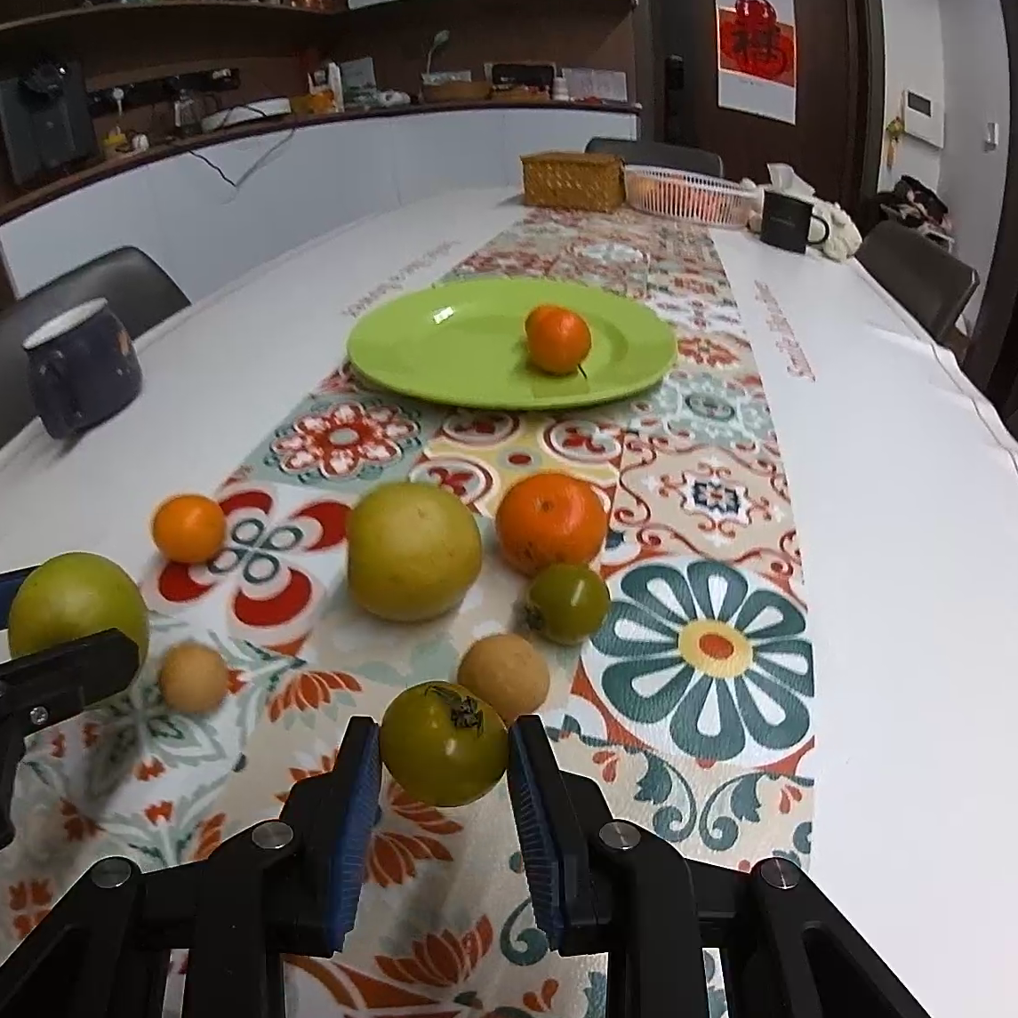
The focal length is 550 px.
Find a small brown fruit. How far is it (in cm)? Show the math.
Location: (502, 669)
Opposite edges: (472, 645), (542, 703)
Apparent size = sqrt((542 - 472)^2 + (703 - 645)^2) = 91 px
True size: about 2.8 cm
Depth = focal length * true size / apparent size = 550 * 2.8 / 91 = 16.9 cm
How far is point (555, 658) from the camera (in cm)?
18.9
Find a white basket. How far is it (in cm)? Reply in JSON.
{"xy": [680, 195], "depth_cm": 68.7}
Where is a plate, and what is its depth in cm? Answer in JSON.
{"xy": [447, 343], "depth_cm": 35.7}
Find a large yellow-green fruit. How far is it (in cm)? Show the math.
Location: (413, 544)
Opposite edges: (414, 483), (414, 621)
Apparent size = 621 - 483 = 138 px
True size: about 4.6 cm
Depth = focal length * true size / apparent size = 550 * 4.6 / 138 = 18.3 cm
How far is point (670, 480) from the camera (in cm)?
25.0
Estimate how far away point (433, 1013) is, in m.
0.12
